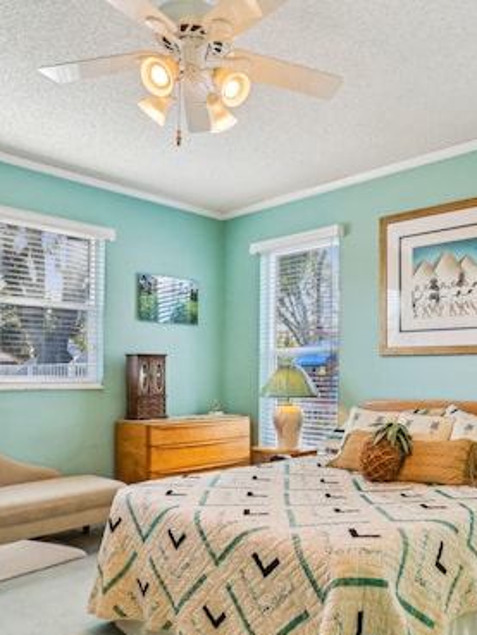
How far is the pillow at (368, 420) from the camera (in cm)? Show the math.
Edge pixels: (345, 421), (400, 415)
Physical span ≈ 36.2 cm
Apparent span = √((400 − 345)² + (421 − 415)²) = 55 px
Focal length ≈ 560 px
Depth = focal length × physical span ÷ apparent span = 560 × 36.2 ÷ 55 = 368.6 cm
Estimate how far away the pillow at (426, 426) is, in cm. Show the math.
Edge pixels: (397, 420), (453, 425)
Physical span ≈ 33.8 cm
Apparent span = √((453 − 397)² + (425 − 420)²) = 56 px
Depth = focal length × physical span ÷ apparent span = 560 × 33.8 ÷ 56 = 338.0 cm
